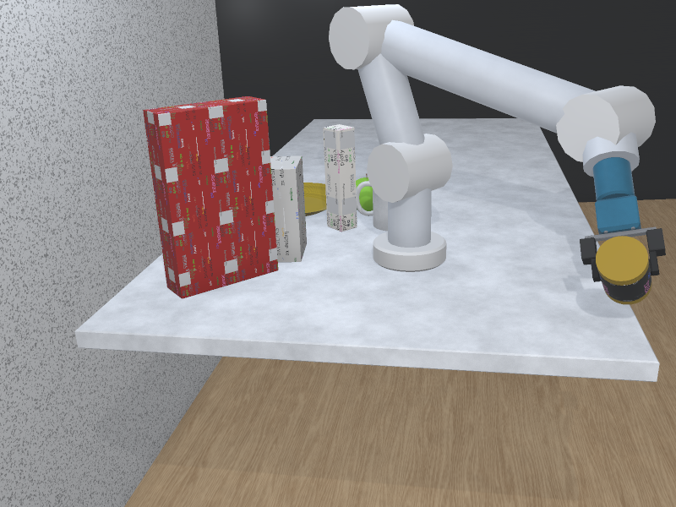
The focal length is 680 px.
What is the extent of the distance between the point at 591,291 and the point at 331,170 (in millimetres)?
530

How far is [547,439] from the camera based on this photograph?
6.864ft

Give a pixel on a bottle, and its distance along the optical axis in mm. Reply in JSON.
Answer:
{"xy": [624, 269], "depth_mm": 839}

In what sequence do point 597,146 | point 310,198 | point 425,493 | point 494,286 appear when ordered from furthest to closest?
point 425,493
point 310,198
point 494,286
point 597,146

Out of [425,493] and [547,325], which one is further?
[425,493]

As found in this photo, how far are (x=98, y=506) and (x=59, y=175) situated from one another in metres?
0.848

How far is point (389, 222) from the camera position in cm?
116.4

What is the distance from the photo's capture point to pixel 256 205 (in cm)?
110.9

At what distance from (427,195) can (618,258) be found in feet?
1.189

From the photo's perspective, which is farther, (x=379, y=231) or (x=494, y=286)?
(x=379, y=231)

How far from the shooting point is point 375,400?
2326 mm

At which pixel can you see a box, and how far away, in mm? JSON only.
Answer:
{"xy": [289, 207], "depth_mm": 1168}

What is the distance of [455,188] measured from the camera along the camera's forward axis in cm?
160.1

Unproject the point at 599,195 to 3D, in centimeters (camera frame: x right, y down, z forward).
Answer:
(35.9, -8.0, 94.1)

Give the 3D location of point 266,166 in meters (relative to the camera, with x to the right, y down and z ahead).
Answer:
(-0.115, -0.139, 1.101)

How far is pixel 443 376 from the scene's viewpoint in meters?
2.452

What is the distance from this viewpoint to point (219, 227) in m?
1.080

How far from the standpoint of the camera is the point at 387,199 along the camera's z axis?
3.695 feet

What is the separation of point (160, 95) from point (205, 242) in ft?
3.636
